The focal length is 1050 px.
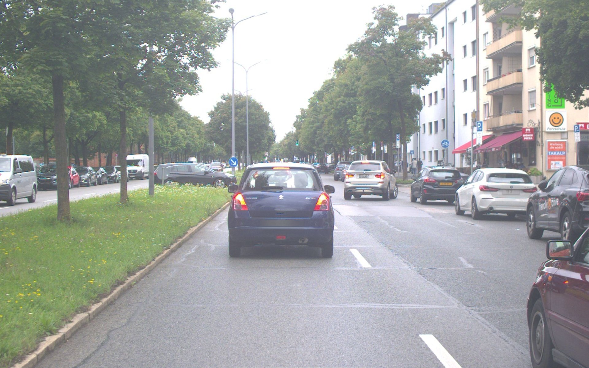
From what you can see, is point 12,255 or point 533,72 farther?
point 533,72

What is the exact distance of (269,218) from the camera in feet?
52.1

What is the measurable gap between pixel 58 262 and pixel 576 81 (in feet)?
91.9

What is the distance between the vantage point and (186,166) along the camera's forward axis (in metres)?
56.5

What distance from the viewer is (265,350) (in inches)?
335

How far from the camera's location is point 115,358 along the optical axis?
8099mm

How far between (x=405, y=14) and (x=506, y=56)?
10.4 metres

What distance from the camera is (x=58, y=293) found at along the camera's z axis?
1028cm

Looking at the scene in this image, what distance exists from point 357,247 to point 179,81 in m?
9.62

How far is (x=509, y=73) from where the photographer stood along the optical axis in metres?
79.0

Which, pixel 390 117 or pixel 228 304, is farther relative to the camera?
pixel 390 117

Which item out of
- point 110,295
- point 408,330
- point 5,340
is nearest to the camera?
point 5,340

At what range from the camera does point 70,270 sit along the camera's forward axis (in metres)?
11.8

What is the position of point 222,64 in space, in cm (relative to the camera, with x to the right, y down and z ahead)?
(-198, -326, 2974)

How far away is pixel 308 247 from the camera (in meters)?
16.4

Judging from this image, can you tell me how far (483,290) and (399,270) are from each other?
2.39 m

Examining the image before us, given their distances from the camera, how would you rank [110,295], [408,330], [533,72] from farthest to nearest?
[533,72]
[110,295]
[408,330]

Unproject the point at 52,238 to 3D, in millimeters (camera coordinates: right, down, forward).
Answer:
(-3848, 922, 16872)

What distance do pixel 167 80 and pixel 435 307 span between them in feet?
56.5

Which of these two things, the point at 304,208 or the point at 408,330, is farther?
the point at 304,208

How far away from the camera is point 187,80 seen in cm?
2843

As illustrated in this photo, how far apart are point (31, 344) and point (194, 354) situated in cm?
133

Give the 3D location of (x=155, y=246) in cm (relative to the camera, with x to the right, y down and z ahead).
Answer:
(-203, 97, 1547)
